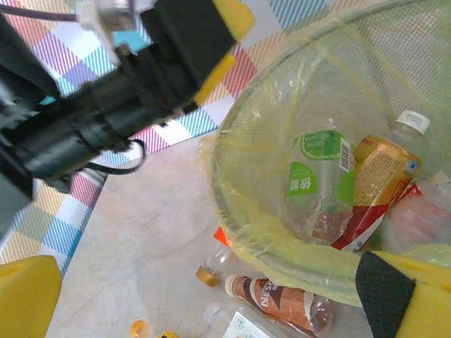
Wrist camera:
<question>In a straight line, how far is the white cap at (410, 118) from the fingertips?</question>
<answer>Estimated at 34.5cm.</answer>
<question>Fingertips to the bottle at (387, 165), what's the distance?</question>
<answer>It's 29.8cm.</answer>
